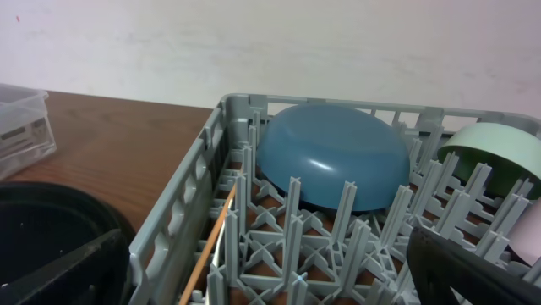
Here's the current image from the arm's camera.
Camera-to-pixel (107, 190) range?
The camera is 0.361 m from pixel (107, 190).
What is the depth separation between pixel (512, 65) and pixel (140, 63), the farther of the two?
My estimate is 0.120 m.
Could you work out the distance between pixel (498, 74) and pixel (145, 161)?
Around 0.658 m, point to point.
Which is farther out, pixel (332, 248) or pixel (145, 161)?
Pixel (145, 161) is further away.
